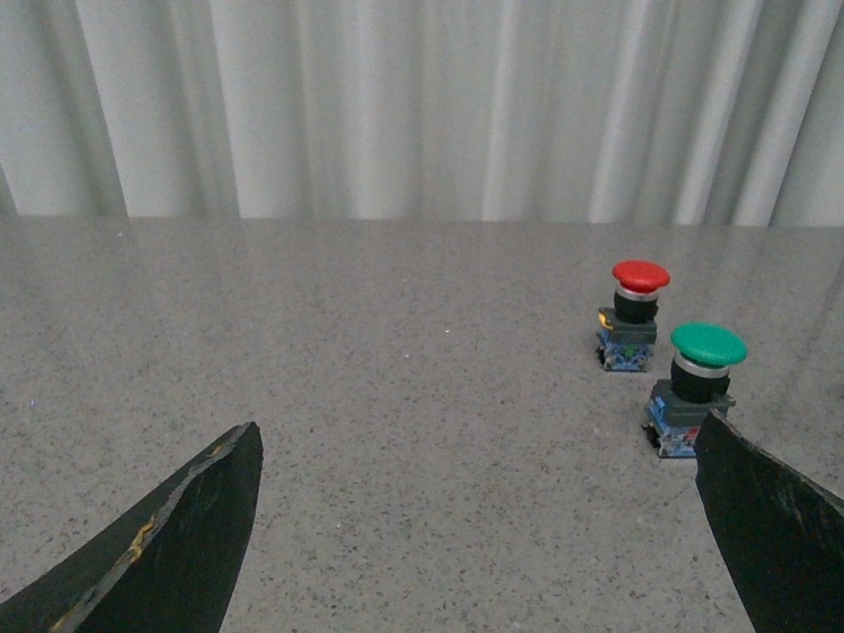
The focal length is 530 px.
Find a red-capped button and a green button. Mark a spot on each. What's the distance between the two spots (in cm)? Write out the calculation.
Red-capped button: pixel (642, 277), depth ≈ 35.4 cm
Green button: pixel (710, 346), depth ≈ 27.9 cm
Offset across the image ≈ 4.3 cm
Depth offset = 35.4 - 27.9 = 7.5 cm
Straight-line distance = √(offset across the image² + depth offset²) = √(4.3² + 7.5²) = 8.6 cm
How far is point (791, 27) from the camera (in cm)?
59.1
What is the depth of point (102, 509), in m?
0.271
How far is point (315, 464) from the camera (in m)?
0.302
